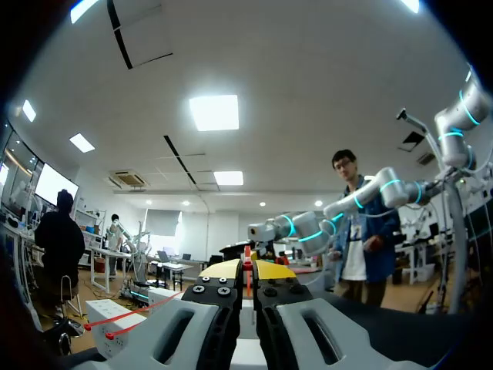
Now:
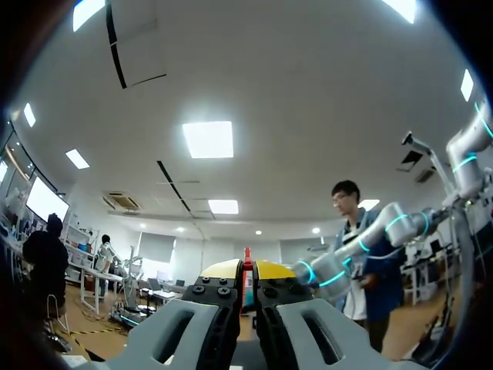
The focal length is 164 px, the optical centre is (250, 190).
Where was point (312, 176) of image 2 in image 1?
[315, 149]
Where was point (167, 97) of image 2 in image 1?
[174, 74]
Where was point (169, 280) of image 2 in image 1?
[176, 255]
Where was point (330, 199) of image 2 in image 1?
[331, 170]
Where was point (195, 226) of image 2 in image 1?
[200, 199]
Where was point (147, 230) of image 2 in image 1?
[153, 206]
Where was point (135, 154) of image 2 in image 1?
[142, 131]
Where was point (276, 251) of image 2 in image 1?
hidden
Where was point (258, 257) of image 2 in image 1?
hidden
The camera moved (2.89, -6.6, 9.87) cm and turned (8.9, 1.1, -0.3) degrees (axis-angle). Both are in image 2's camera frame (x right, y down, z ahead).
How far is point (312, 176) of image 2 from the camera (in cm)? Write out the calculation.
Match in image 1: (315, 149)
Lens distortion: too large to triangulate
Estimated depth ≈ 255.7 cm
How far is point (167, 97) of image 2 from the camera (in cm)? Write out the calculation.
Match in image 1: (174, 74)
Lens distortion: too large to triangulate
Estimated depth ≈ 134.1 cm
